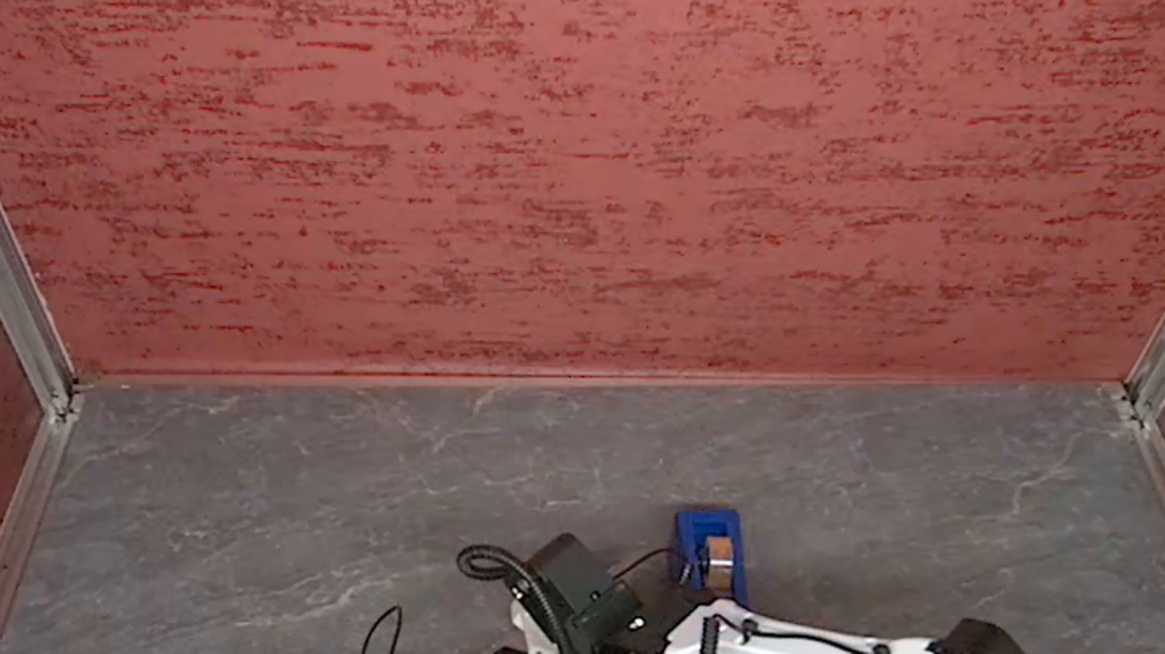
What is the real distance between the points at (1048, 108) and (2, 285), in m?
1.014
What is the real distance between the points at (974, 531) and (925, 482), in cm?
7.2
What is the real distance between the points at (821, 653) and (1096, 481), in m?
0.675
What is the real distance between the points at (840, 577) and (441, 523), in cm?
38.6
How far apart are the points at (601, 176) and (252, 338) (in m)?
0.427
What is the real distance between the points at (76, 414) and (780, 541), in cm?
75.3
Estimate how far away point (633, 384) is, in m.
1.244
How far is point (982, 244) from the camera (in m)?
1.119
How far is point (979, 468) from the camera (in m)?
1.171
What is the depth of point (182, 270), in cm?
115.8
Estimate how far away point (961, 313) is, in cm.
119.4
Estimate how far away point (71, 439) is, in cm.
122.0
